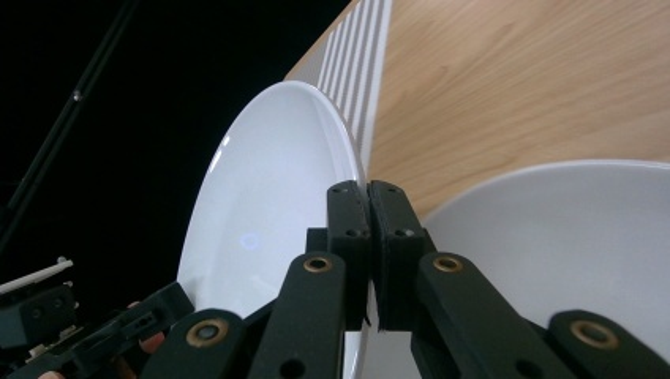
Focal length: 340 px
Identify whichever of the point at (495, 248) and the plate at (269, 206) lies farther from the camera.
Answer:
The plate at (269, 206)
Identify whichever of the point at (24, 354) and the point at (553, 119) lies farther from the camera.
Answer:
The point at (24, 354)
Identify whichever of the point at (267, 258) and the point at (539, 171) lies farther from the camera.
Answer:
The point at (267, 258)
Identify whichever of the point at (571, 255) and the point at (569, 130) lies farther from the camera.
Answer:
The point at (569, 130)
